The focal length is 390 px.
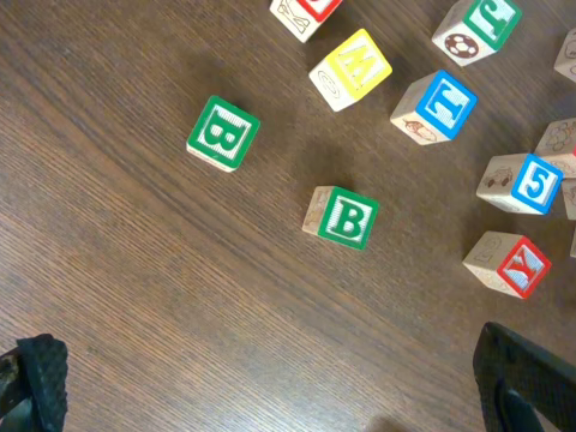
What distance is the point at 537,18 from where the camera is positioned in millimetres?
282

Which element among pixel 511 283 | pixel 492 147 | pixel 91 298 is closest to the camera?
pixel 91 298

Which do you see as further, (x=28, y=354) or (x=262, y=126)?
(x=262, y=126)

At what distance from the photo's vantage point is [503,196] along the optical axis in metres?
0.256

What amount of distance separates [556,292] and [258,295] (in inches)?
8.78

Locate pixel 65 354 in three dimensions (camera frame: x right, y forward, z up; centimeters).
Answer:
(-5.4, 9.1, -3.4)

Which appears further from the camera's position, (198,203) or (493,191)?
(493,191)

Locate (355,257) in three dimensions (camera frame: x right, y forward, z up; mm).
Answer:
(44, 260, -27)

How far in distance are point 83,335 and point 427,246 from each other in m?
0.227

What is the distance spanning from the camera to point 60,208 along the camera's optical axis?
0.702 ft

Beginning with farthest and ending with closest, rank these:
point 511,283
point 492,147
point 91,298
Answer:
point 492,147 > point 511,283 > point 91,298

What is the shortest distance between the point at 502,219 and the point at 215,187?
0.202 metres

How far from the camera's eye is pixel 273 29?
0.238 m

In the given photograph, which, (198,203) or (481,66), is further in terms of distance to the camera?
(481,66)

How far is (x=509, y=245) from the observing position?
259 mm

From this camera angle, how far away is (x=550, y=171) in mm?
255

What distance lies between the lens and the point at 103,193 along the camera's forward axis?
0.720 ft

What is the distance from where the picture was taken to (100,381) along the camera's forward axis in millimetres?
225

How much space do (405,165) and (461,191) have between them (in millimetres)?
46

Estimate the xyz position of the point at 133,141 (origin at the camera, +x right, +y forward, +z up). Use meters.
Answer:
(-0.091, 0.222, 0.044)

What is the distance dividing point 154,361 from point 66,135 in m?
0.144

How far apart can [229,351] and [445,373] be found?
0.155m

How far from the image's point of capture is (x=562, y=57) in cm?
28.4
